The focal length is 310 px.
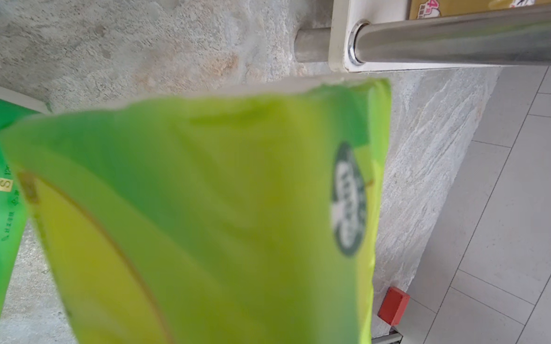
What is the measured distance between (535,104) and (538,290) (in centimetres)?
30.3

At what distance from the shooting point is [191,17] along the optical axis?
0.229 m

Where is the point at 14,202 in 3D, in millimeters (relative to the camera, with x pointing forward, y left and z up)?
(133, 124, -13)

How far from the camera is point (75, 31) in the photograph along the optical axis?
7.24 inches

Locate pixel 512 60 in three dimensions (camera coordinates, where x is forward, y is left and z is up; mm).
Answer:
(184, -121, 53)

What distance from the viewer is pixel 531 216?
2.002 feet

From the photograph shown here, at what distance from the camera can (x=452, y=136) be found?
22.85 inches

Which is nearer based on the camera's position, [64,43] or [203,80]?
[64,43]

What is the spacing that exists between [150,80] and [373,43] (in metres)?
0.163

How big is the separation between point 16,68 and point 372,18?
0.810 feet

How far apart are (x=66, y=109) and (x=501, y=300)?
0.744 m

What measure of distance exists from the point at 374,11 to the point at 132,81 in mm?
189

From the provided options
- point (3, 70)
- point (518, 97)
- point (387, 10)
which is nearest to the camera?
point (3, 70)

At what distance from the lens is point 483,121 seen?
2.177 ft

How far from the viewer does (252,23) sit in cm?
26.5

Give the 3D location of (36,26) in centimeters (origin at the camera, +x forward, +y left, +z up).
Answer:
(17.1, 13.9, 7.9)

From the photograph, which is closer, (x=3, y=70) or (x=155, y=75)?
(x=3, y=70)

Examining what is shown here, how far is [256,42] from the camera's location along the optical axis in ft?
0.893

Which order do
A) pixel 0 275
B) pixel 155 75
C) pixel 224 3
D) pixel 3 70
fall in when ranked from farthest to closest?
1. pixel 224 3
2. pixel 155 75
3. pixel 3 70
4. pixel 0 275

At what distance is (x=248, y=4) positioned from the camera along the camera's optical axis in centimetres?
25.8

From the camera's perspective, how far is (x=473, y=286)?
651 millimetres

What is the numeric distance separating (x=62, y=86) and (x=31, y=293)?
138mm

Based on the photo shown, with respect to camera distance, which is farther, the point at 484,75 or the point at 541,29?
the point at 484,75
